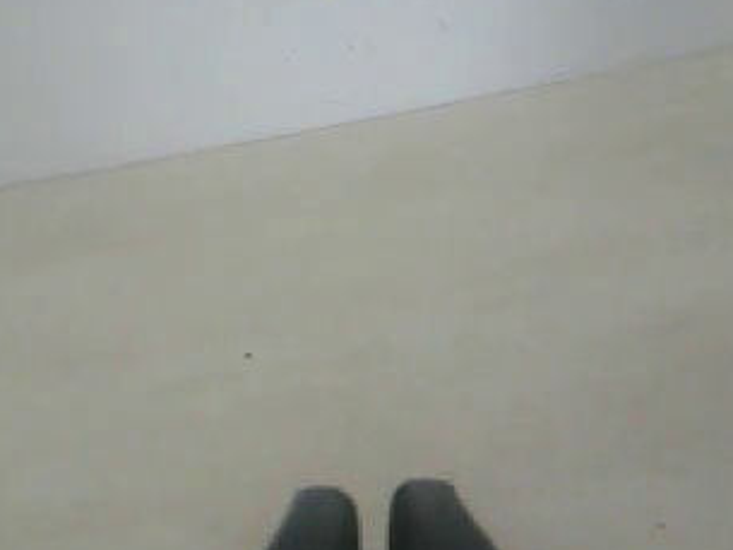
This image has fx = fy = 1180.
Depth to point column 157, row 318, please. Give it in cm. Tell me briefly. The camera is separated from point column 157, row 318 by 53.8 centimeters.
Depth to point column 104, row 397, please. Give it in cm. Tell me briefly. The camera is separated from point column 104, row 397 by 48.6 centimeters.
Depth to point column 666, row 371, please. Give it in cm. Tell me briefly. The camera is separated from point column 666, row 371 by 44.9 centimeters.
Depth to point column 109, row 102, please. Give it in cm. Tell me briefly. The camera is separated from point column 109, row 102 by 67.2 centimeters.
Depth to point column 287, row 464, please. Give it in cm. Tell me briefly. The camera is separated from point column 287, row 464 by 43.1 centimeters.
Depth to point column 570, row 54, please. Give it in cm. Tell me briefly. The camera is separated from point column 570, row 54 by 70.9 centimeters.
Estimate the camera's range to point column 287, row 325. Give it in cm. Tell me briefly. The distance from the camera to point column 287, row 325 is 51.6 centimeters.
